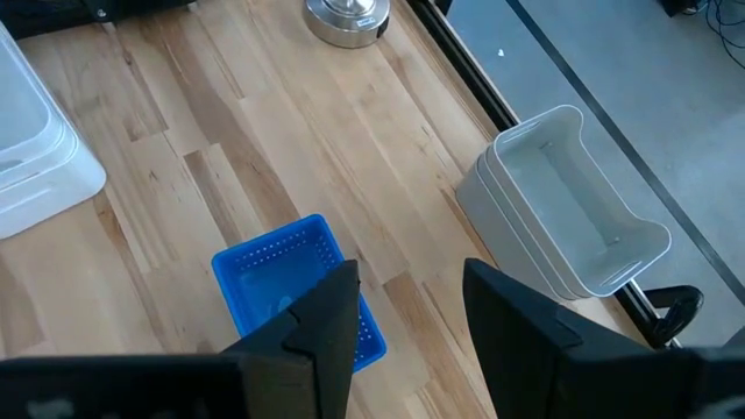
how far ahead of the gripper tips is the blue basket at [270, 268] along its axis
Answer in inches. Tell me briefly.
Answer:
Roughly 10.9 inches ahead of the tips.
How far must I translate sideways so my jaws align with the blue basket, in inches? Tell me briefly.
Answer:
Estimate: 5.2 inches left.
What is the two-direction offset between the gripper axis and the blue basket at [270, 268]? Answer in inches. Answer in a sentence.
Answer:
It's 5.2 inches left and 6.0 inches down in the gripper's frame.
